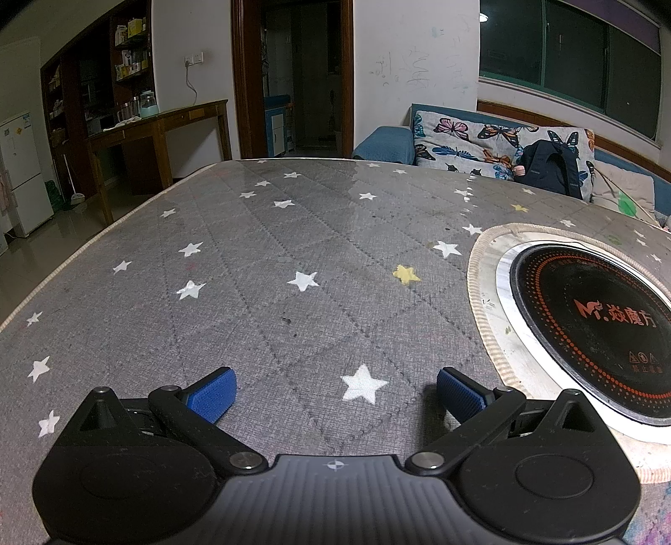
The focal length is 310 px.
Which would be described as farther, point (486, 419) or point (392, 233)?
point (392, 233)

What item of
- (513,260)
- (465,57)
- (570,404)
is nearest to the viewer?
(570,404)

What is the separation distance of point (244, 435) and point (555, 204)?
1.597ft

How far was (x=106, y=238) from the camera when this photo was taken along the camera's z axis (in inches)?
11.21

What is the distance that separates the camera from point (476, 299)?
0.201 metres

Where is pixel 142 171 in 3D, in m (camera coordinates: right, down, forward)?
(-1.794, -1.129, 2.259)

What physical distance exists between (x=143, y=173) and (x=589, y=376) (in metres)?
3.110

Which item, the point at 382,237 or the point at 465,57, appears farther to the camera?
the point at 465,57

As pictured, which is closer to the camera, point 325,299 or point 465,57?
point 325,299

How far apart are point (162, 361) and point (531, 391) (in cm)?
20.8

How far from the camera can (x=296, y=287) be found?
20.9cm

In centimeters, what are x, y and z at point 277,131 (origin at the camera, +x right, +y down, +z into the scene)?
(-59.2, -158.8, 266.4)

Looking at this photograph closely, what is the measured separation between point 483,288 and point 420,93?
5.864ft

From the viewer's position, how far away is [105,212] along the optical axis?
1632 millimetres

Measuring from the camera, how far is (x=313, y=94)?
3.110 meters

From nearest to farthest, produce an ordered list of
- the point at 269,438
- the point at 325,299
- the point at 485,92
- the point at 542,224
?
the point at 269,438 → the point at 325,299 → the point at 542,224 → the point at 485,92

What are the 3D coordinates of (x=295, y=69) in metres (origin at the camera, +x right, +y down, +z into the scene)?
(-0.533, -2.728, 3.006)

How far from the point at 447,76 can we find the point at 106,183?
3.553m

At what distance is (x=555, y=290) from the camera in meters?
0.214

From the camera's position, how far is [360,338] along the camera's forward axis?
0.172 m

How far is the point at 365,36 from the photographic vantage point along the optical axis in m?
1.347

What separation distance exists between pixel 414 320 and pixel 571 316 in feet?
0.434

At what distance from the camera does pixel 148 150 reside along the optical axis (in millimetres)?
2103
